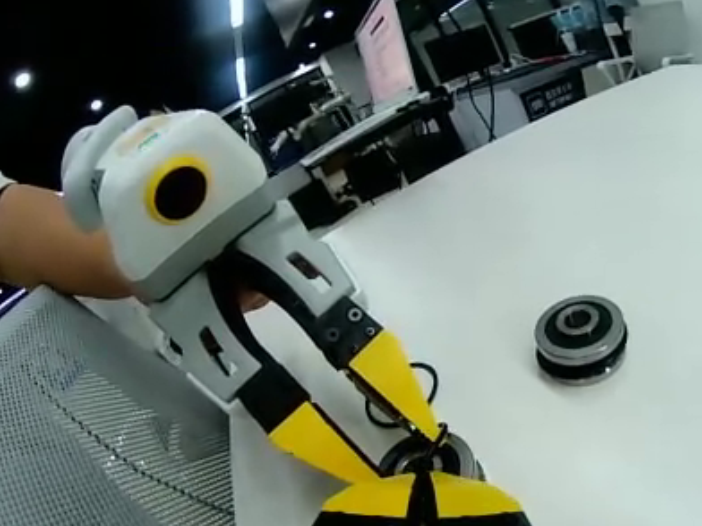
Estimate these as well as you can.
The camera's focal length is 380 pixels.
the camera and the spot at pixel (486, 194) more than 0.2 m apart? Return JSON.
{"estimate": true}
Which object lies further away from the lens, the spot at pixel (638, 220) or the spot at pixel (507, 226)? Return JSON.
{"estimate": "spot at pixel (507, 226)"}
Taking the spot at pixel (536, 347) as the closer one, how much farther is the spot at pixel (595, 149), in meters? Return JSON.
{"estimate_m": 0.199}
